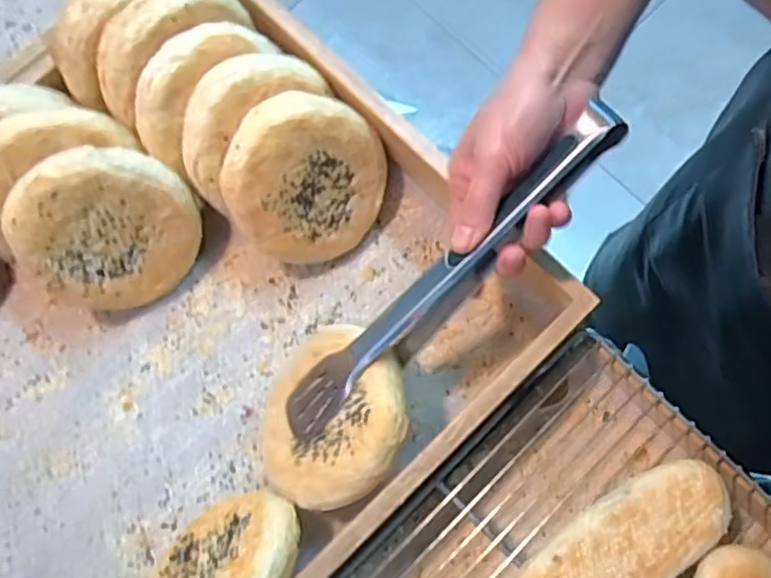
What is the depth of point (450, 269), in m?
0.375
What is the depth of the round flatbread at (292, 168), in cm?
45.4
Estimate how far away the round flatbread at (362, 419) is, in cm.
41.3
